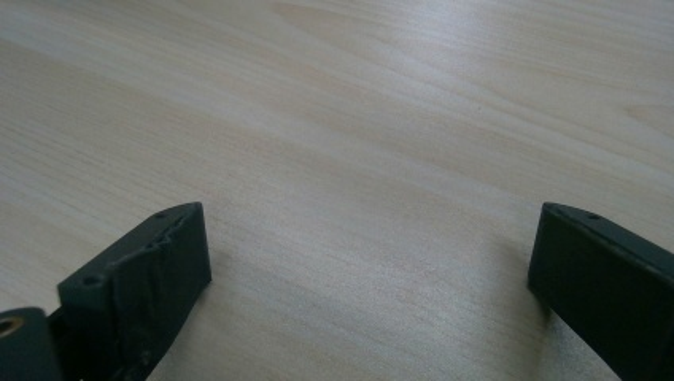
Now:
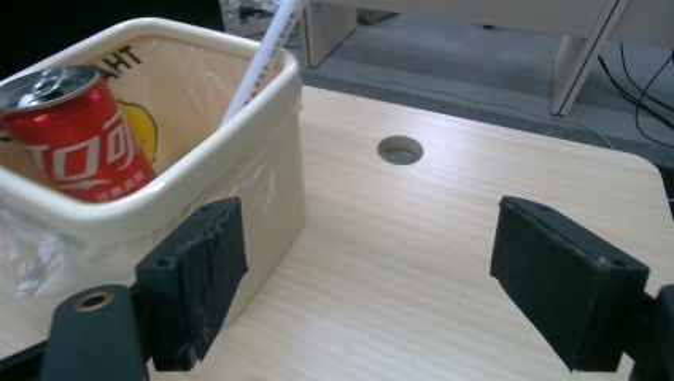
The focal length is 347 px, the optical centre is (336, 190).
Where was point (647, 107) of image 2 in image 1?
out of view
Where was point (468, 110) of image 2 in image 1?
out of view
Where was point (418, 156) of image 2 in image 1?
out of view
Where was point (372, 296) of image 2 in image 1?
out of view
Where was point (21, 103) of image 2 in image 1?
out of view
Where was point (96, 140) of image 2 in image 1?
out of view
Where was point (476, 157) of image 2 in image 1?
out of view
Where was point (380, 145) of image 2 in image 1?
out of view
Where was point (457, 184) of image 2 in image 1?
out of view
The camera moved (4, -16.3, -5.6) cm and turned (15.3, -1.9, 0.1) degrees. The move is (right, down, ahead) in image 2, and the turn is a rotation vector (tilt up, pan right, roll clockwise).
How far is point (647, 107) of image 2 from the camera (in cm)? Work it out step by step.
Same point in image 1: out of view, so can't triangulate
Estimated depth: about 152.7 cm
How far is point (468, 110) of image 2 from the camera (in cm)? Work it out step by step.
Same point in image 1: out of view, so can't triangulate
Estimated depth: about 156.7 cm
